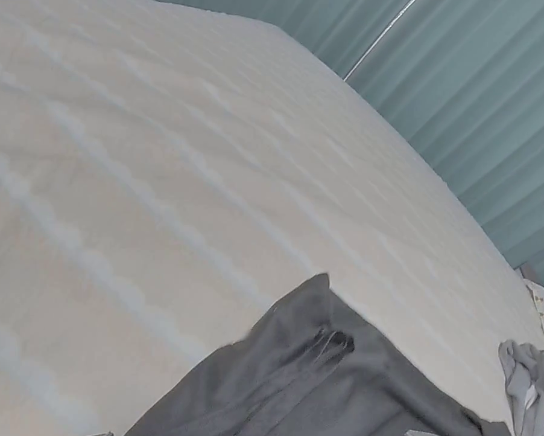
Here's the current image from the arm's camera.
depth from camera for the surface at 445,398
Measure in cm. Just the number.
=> 30
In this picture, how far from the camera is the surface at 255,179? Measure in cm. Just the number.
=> 36
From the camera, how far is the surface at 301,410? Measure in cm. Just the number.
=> 20
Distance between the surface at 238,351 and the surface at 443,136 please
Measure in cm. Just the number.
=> 154
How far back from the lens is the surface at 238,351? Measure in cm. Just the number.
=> 20
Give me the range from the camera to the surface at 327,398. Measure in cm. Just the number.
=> 22
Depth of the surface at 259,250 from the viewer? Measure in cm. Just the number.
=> 29
